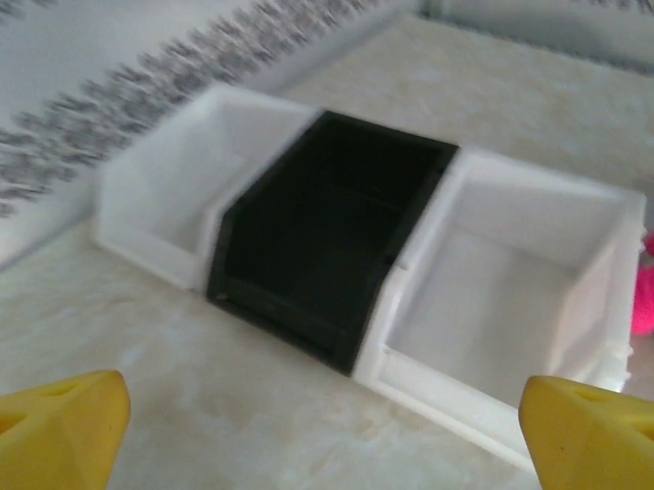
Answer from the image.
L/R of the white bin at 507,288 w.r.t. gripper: right
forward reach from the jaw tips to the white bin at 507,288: 19.7 centimeters
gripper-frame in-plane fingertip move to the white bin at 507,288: 14.3 centimeters to the right, 9.2 centimeters down
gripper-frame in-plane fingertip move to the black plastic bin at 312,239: 1.0 centimeters to the left, 7.5 centimeters down
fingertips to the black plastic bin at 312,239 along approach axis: 24.9 centimeters
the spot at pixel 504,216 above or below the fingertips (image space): above
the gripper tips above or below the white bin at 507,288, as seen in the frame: below
